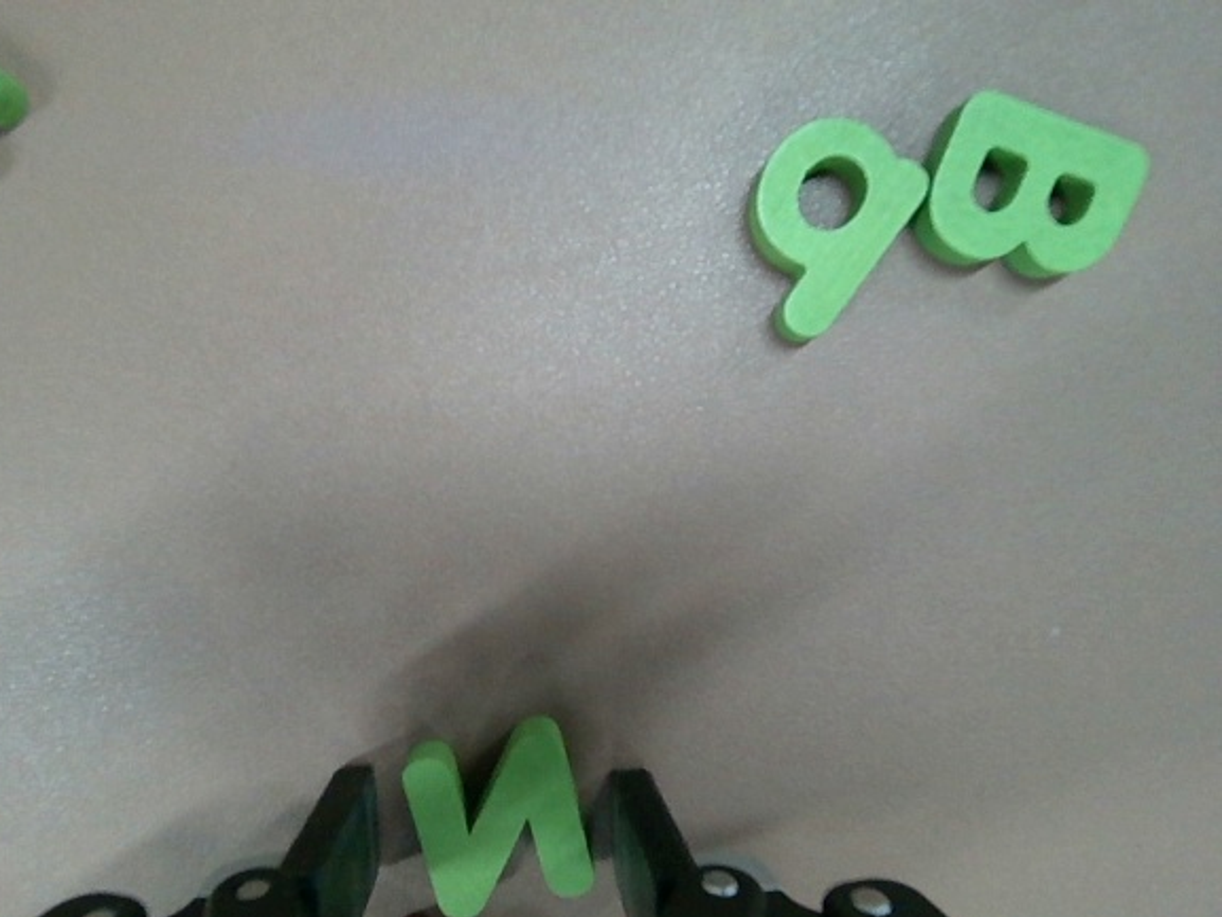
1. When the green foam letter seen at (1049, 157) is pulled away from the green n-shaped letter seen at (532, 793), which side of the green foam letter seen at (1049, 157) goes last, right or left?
Left.
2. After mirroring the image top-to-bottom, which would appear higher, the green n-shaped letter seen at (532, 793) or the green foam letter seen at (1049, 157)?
The green n-shaped letter.
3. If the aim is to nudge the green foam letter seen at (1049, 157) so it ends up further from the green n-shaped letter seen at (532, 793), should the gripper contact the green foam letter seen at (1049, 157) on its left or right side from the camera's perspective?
Left.
